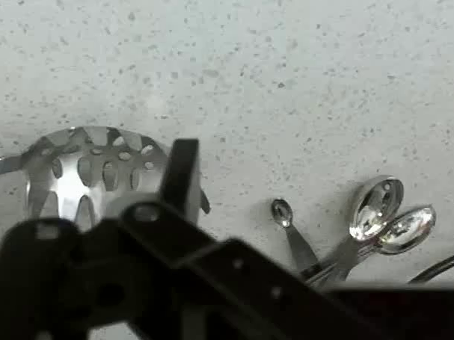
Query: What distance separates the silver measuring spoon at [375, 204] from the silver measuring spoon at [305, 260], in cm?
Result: About 6.2 centimeters.
